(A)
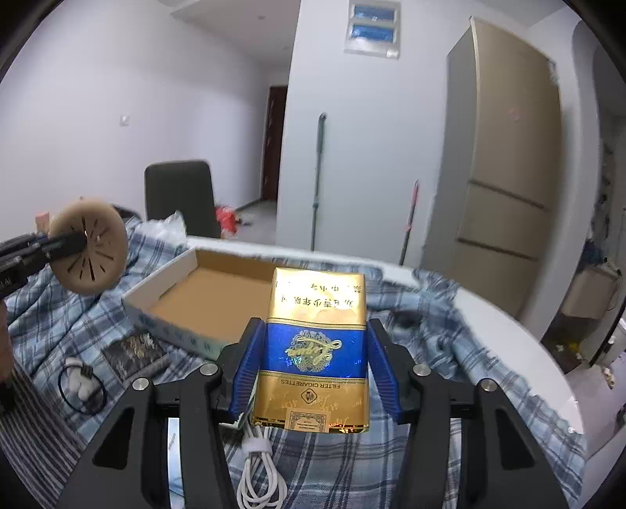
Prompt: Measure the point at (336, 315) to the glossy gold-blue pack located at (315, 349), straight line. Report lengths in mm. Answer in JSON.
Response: {"result_mm": 20}

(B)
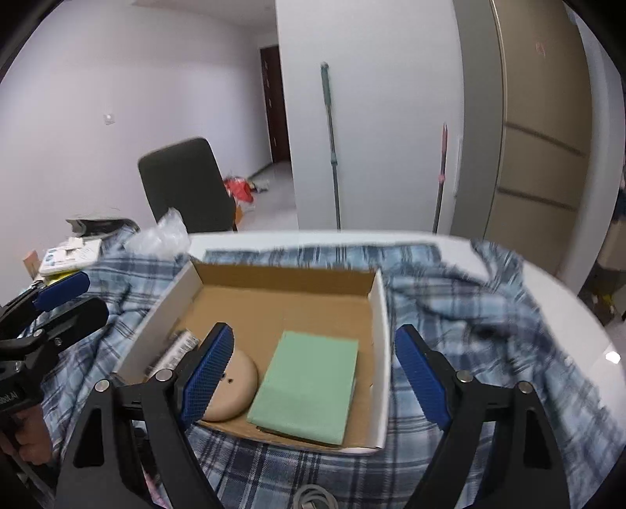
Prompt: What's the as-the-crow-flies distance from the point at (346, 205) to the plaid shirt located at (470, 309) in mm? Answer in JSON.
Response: {"result_mm": 1201}

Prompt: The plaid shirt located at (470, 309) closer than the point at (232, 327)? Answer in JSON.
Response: {"result": true}

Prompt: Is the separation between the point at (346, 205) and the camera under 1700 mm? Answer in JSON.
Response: {"result": true}

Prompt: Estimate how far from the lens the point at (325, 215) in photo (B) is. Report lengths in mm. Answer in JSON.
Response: {"result_mm": 1422}

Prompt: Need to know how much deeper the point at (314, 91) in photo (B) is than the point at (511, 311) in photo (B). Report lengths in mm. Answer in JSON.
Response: {"result_mm": 840}

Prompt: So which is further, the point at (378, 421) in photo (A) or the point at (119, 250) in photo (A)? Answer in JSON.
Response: {"result": "point at (378, 421) in photo (A)"}

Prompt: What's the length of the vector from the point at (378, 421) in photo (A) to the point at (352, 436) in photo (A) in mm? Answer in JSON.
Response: {"result_mm": 34}

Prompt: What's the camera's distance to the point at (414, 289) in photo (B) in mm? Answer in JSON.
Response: {"result_mm": 263}

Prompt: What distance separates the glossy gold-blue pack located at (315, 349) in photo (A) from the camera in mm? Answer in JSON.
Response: {"result_mm": 109}

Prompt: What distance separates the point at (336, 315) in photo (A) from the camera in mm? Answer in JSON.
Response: {"result_mm": 117}

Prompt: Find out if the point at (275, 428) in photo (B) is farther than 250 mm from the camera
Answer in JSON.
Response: {"result": false}

